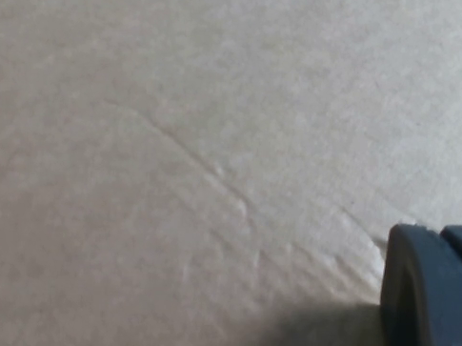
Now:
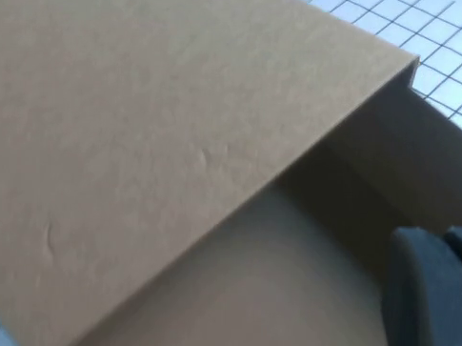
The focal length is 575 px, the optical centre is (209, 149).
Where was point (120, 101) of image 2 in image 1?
[144, 76]
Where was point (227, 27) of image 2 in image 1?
out of view
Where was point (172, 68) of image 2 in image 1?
[251, 14]
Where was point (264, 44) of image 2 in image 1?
out of view
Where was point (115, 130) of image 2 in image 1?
[141, 150]
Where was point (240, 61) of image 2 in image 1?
[387, 21]
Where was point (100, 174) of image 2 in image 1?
[113, 285]
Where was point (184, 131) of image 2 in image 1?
[310, 171]
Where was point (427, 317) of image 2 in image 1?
on the gripper
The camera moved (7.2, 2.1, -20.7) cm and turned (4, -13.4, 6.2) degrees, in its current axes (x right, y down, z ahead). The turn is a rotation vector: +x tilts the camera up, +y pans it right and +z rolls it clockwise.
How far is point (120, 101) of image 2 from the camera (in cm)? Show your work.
Same point in image 1: (144, 76)
Lens distortion: small
Corrected for the turn = (144, 76) rotated by (-4, 13.4, -6.2) degrees = (274, 117)
Shift in x = 274 - 120 = 154 px
Pixels from centre = 274 - 209 = 65 px
Depth = (focal length × move right - pixels from centre × move ahead) / shift = (575 × 7.2 - 65 × (-20.7)) / 154 = (4140 - (-1345.5)) / 154 = 5485.5 / 154 = 35.6 cm
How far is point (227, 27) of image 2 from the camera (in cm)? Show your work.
Same point in image 1: out of view, so can't triangulate
Depth by eye ≈ 39.7 cm
